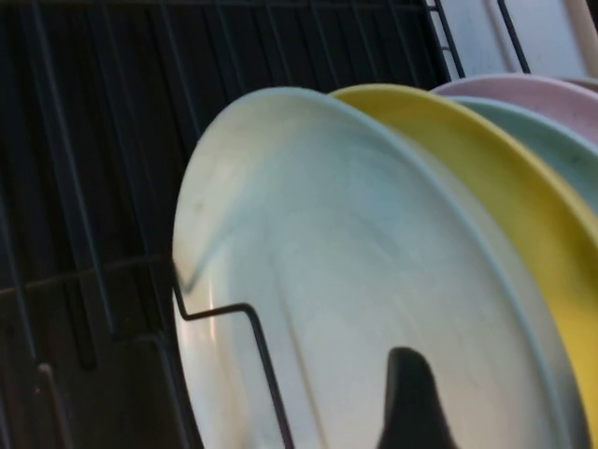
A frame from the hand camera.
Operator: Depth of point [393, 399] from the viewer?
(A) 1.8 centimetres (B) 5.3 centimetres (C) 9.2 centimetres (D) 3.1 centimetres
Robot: C
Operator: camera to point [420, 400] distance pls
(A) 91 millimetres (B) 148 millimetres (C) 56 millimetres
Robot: A
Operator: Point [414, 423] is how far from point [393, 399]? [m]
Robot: 0.007 metres
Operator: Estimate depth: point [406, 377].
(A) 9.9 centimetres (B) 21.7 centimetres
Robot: A
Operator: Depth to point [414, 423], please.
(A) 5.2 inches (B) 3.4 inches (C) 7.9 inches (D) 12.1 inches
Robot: B
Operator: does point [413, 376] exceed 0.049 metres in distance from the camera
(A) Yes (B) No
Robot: A
